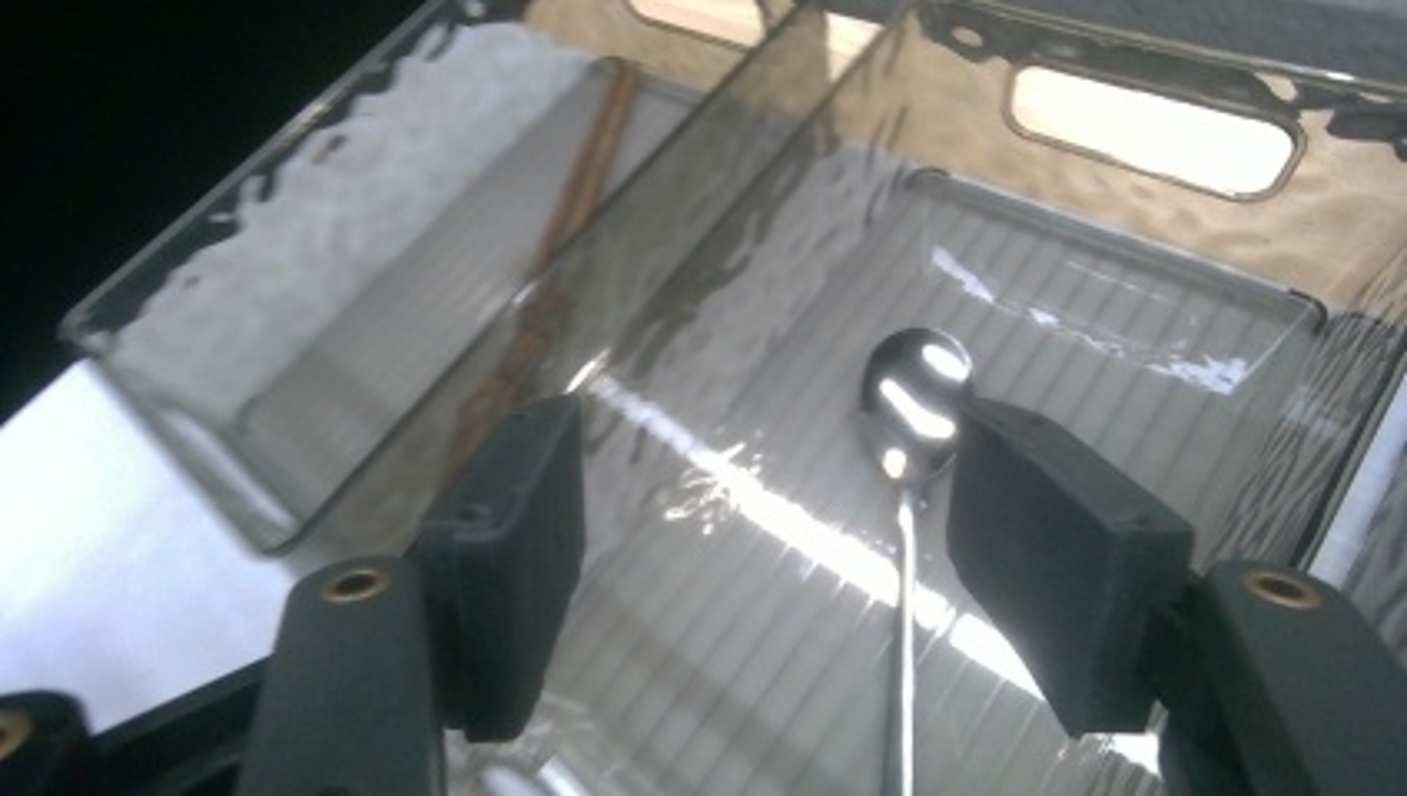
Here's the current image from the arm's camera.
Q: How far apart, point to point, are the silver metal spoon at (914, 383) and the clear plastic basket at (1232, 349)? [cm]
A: 10.6 centimeters.
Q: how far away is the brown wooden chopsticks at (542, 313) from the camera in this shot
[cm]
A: 21.6 centimeters.
